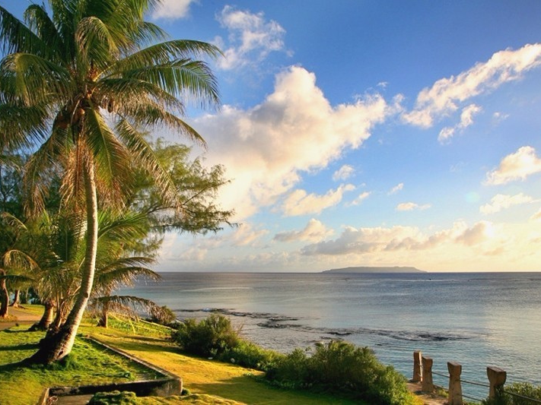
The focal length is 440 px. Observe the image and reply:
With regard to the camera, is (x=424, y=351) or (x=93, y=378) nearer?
(x=93, y=378)

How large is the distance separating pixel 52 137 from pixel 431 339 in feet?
101

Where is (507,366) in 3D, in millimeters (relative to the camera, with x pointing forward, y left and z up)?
(24420, -13024, -9048)

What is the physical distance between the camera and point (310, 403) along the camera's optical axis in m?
11.2

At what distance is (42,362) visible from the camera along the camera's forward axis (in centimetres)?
1043

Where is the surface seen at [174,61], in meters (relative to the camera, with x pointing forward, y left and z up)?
(11.94, 2.58, 3.78)

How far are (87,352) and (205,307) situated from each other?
50551mm

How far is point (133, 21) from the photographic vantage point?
12.3 metres

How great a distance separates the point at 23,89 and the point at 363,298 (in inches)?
2959

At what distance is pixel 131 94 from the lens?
11.0 metres

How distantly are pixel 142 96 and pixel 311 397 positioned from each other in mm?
9101

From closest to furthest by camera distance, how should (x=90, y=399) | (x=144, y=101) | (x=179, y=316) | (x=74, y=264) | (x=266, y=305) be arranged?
(x=90, y=399)
(x=144, y=101)
(x=74, y=264)
(x=179, y=316)
(x=266, y=305)

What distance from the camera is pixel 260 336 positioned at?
33.5m

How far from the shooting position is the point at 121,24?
12.0 m

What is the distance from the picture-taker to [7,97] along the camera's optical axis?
11.5 metres

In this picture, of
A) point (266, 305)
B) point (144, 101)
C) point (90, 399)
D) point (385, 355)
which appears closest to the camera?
point (90, 399)

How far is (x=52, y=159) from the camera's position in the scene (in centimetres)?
1279

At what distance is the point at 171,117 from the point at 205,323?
904 cm

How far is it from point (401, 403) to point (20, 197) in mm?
21537

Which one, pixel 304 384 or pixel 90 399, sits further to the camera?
pixel 304 384

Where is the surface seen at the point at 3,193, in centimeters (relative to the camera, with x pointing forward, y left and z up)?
(2519, 1512, 52)

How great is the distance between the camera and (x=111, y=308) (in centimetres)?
1377

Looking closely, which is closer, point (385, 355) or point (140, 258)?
point (140, 258)
